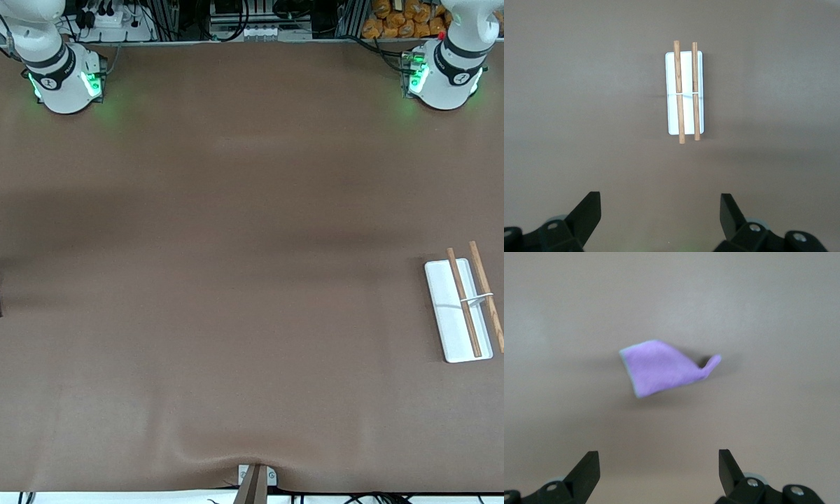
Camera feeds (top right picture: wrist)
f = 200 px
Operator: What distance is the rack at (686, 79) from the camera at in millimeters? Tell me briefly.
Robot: Roughly 584 millimeters from the viewpoint.
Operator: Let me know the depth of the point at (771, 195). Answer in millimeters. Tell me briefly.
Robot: 640 millimeters or so.
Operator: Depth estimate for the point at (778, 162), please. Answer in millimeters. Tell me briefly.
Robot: 624 millimeters or so.
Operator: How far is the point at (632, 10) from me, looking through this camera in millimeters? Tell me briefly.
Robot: Depth: 576 millimeters.
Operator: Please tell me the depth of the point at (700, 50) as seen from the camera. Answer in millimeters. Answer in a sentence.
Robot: I'd estimate 585 millimeters.
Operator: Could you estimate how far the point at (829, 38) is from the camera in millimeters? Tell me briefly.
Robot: 566 millimeters.
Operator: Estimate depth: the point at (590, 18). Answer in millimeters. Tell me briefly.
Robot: Close to 584 millimeters.
